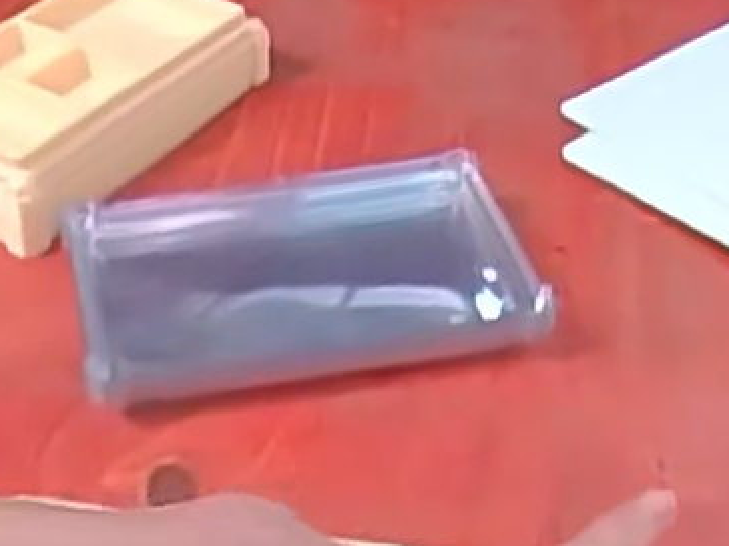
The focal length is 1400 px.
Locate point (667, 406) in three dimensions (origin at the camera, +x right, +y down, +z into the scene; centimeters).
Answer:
(9.0, 4.0, 42.6)

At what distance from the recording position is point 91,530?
26.0 centimetres

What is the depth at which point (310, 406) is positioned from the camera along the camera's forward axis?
1.361 feet

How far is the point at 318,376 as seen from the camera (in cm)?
42.1

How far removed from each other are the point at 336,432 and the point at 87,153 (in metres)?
0.138

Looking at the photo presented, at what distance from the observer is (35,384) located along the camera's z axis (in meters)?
0.413

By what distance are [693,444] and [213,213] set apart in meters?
0.169

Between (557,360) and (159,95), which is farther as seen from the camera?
(159,95)

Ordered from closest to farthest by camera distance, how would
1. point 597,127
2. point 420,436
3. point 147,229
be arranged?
1. point 420,436
2. point 147,229
3. point 597,127

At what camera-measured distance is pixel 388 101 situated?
0.530 meters

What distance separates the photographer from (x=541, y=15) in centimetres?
59.2

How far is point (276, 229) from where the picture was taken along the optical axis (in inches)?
18.43

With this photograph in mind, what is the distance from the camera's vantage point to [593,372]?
1.421 ft

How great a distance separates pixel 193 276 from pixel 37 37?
12.6cm

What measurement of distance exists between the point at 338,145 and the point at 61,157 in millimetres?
106

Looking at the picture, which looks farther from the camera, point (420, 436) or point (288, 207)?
point (288, 207)

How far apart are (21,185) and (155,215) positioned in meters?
0.045

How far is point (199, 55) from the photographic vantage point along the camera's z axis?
1.688 ft

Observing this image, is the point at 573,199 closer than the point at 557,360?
No

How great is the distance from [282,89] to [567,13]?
136mm

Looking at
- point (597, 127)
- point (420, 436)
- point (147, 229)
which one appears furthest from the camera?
point (597, 127)

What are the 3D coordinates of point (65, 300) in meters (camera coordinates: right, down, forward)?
(-0.096, 0.009, 0.442)

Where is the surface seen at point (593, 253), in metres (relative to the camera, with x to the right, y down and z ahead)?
(0.077, -0.007, 0.478)
